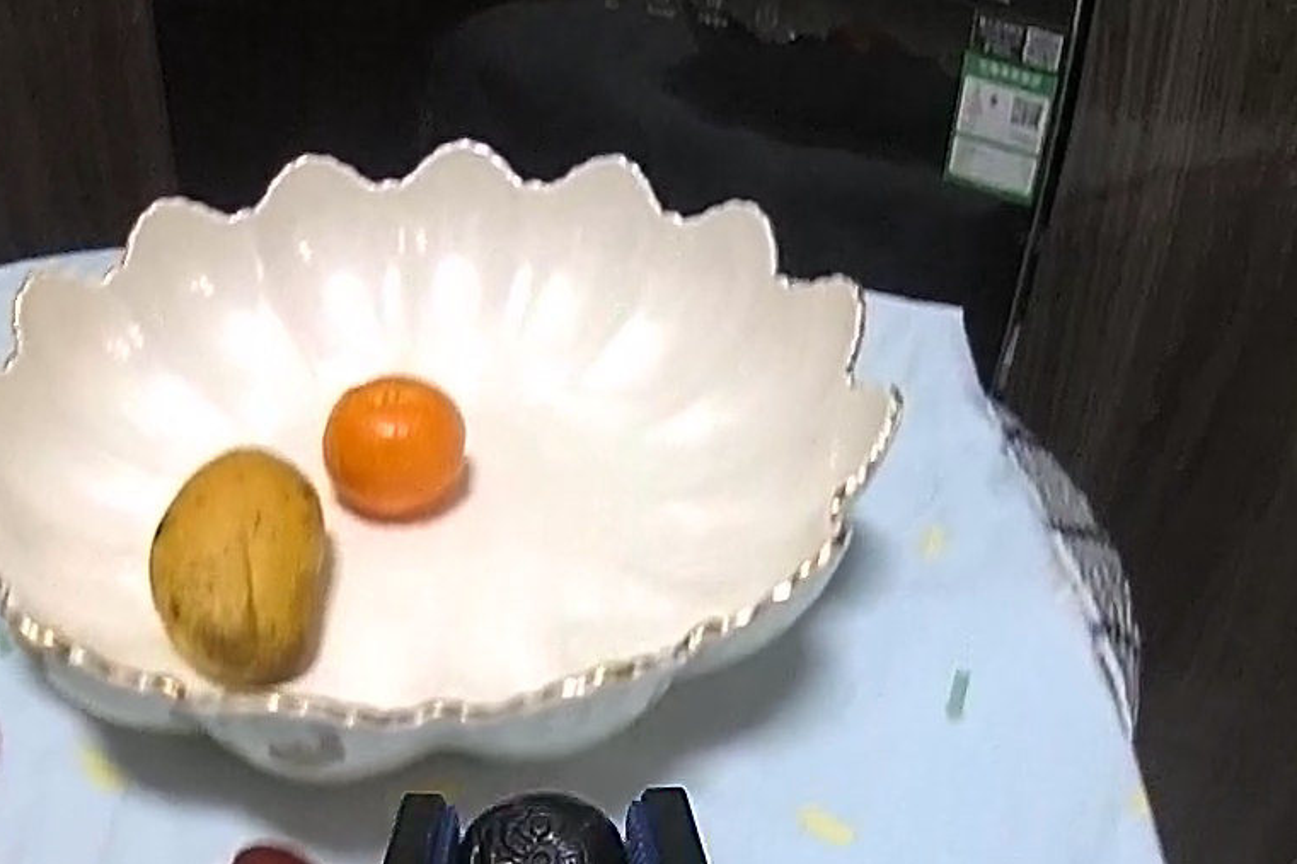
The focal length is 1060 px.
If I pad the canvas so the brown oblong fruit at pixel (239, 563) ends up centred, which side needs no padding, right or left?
Right
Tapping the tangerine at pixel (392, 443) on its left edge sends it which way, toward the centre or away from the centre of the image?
Toward the centre
